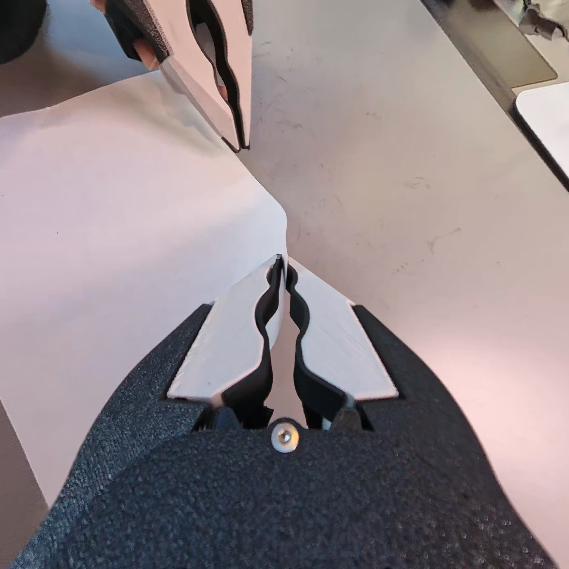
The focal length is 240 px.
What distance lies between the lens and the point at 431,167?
235mm

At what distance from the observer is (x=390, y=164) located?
23.0 cm

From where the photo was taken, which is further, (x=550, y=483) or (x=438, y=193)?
(x=438, y=193)

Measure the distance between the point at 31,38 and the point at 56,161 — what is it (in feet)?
0.442

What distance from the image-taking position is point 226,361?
0.073 meters

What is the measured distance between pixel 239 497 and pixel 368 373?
0.145ft

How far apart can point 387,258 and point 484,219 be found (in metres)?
0.110

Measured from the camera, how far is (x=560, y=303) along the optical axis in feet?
0.677

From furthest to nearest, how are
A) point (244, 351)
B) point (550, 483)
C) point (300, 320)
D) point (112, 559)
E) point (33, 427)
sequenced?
point (550, 483), point (33, 427), point (300, 320), point (244, 351), point (112, 559)

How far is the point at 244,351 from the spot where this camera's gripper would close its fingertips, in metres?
0.085

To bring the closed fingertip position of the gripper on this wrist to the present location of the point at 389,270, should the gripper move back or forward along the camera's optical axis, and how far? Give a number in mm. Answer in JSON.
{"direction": "forward", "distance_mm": 45}

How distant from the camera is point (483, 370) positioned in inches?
7.17

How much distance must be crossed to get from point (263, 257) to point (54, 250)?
150mm

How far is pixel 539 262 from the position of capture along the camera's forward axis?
0.216 m

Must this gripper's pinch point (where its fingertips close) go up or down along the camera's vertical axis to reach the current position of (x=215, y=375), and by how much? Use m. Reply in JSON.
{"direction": "down", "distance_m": 0.041}

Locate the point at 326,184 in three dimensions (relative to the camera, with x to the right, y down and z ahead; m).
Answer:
(0.037, -0.090, 0.215)

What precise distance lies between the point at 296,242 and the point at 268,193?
51 mm

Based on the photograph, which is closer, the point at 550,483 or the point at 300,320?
the point at 300,320

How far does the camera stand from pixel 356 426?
5.7cm

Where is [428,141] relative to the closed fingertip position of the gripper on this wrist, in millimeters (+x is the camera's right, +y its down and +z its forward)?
(147, -131, 91)

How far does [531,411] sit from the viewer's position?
0.177 m

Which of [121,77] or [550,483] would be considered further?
[121,77]

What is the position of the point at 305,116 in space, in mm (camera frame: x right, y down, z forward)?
(21, -165, 235)

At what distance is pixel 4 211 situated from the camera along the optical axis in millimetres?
176

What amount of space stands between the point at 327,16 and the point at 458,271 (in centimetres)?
32.8

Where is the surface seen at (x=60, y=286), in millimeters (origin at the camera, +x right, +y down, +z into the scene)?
(-155, 1, 166)

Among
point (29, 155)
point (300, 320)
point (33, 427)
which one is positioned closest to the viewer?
point (300, 320)
